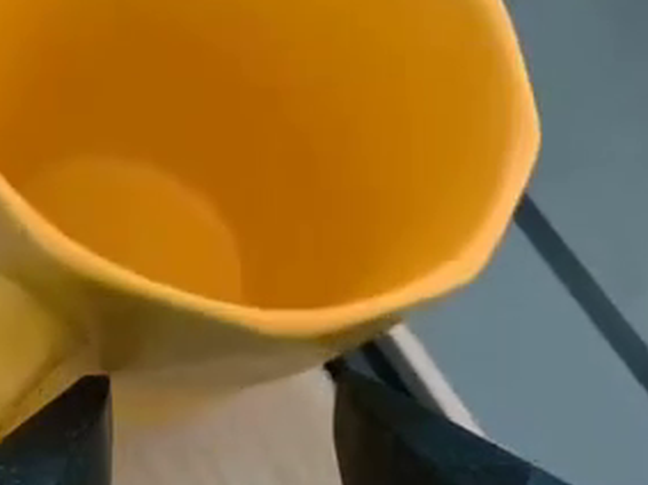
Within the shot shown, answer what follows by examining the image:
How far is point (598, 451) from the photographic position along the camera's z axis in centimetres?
138.9

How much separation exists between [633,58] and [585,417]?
0.91 m

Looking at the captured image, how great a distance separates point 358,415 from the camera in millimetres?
99

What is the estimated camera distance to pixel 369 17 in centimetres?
13.2

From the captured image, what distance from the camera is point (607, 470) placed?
1383 mm

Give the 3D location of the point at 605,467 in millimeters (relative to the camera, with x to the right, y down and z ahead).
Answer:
(473, 391, 1383)

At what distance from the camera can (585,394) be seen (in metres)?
1.43

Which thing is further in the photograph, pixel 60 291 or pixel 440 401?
pixel 440 401

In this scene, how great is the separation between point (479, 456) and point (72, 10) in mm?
100

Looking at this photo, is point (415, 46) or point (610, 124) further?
point (610, 124)

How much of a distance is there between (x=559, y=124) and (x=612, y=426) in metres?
0.64

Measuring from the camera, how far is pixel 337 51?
0.452 feet

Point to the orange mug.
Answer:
(214, 131)

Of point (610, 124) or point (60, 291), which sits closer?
point (60, 291)

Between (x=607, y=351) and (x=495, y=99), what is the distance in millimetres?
1475

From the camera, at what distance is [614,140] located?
174.3 cm

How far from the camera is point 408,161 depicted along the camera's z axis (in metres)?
0.13

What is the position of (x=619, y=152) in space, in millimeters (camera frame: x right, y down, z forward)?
(607, -189, 1735)
